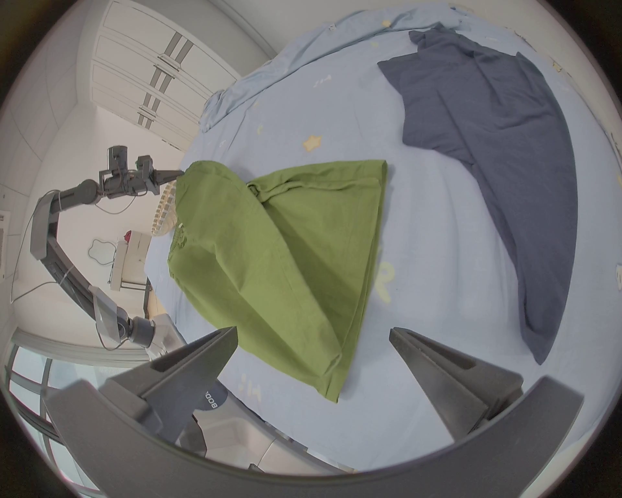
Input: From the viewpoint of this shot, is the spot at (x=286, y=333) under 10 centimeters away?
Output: no
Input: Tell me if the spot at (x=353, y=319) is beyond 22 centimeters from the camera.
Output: no
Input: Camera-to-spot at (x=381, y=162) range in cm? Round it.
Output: 16
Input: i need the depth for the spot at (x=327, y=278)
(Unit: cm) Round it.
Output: 17
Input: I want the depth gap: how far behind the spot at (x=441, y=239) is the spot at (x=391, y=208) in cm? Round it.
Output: 3
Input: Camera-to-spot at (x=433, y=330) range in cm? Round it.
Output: 11
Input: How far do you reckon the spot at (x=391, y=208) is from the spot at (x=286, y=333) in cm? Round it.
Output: 17
